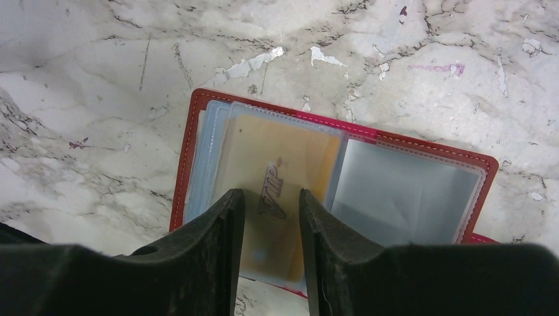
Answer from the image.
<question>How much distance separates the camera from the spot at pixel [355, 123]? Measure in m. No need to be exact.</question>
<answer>0.15 m</answer>
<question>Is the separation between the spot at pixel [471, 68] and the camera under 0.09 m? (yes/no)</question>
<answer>no</answer>
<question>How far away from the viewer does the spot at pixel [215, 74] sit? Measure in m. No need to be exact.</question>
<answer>0.16 m</answer>
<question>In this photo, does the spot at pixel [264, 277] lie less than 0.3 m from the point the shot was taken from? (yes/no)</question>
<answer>yes</answer>
